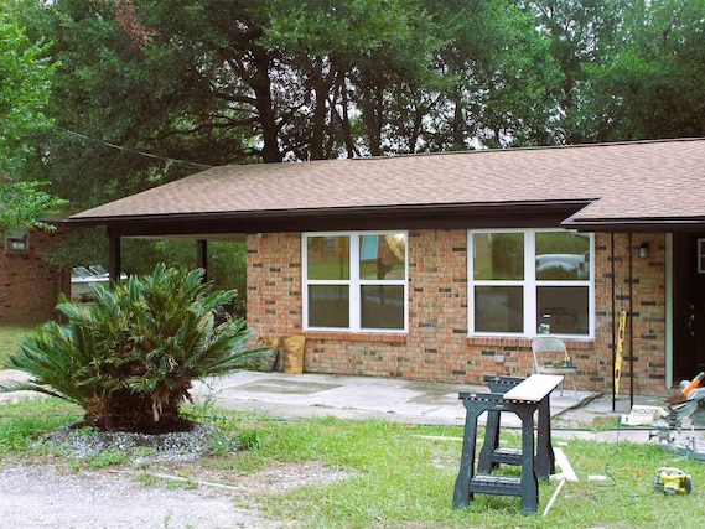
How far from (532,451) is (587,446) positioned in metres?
2.33

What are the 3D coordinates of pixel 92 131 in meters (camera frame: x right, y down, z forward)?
(-6.72, -3.43, 22.04)

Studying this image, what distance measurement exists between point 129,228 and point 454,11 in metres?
13.8

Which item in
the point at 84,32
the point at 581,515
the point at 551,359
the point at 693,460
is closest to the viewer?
the point at 581,515

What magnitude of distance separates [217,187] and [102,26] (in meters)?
7.43

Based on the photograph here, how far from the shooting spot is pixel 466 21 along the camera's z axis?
2409cm

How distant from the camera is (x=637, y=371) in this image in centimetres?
1114

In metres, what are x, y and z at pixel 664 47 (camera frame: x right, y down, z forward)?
(9.65, -6.70, 26.06)

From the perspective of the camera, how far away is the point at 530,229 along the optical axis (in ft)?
38.9

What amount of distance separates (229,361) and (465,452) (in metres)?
2.65

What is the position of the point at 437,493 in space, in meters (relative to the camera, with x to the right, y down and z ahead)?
(0.60, 1.61, 5.94)

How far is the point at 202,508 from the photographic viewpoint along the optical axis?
5607 mm

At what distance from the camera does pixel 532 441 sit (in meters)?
5.52

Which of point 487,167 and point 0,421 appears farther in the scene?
point 487,167

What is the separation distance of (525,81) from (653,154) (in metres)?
13.0

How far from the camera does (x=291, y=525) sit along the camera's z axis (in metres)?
5.19

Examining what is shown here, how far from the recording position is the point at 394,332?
12.8m

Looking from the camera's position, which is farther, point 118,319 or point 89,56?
point 89,56

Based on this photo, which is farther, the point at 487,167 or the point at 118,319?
the point at 487,167

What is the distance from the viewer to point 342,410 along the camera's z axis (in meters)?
10.0

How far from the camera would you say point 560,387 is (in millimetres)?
11571

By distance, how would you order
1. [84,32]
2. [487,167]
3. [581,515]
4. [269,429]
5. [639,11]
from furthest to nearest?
1. [639,11]
2. [84,32]
3. [487,167]
4. [269,429]
5. [581,515]

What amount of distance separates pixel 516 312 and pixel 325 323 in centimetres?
310
